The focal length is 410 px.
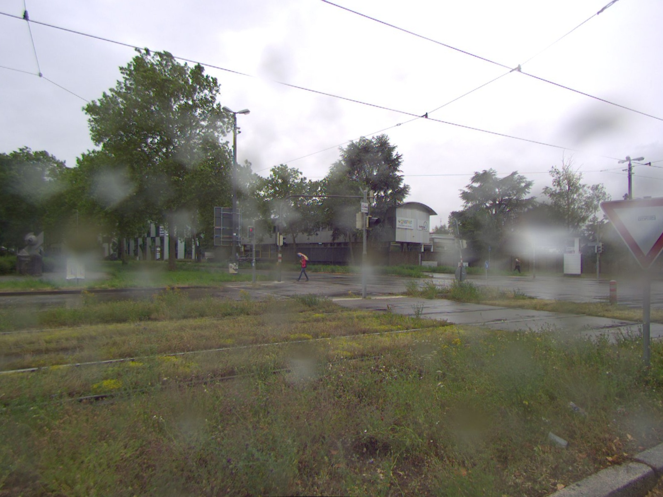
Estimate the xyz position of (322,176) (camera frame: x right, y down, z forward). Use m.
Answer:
(-1.16, -8.27, 48.55)

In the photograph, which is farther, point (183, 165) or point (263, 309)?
point (183, 165)

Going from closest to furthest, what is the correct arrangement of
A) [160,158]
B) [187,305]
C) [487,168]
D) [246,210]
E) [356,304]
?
[187,305]
[356,304]
[160,158]
[246,210]
[487,168]

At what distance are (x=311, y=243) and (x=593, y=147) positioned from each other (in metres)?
67.3

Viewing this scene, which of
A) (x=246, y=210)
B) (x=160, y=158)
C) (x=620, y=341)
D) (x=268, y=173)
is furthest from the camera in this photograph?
(x=246, y=210)

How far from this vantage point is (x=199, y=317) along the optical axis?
883 cm

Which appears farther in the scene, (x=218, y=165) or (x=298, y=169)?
(x=298, y=169)

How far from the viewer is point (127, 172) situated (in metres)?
30.5

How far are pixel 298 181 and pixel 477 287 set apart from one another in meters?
44.3

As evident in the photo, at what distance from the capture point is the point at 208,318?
339 inches

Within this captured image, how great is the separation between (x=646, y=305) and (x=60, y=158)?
76.5 metres

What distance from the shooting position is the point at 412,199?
204 feet

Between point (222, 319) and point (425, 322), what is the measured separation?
4341 millimetres

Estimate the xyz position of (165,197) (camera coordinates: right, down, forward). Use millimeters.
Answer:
(-15021, -4418, 36274)

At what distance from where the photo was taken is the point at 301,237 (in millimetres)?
72634

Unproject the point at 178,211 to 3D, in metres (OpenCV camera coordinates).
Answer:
(-13.48, -3.18, 35.39)

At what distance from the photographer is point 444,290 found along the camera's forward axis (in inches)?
598

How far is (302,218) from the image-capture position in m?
57.7

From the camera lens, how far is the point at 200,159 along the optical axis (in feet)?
99.0

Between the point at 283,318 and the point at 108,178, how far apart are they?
95.3ft

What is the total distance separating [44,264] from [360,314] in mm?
36600

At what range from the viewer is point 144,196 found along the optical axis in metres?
40.0

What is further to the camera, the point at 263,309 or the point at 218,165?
the point at 218,165
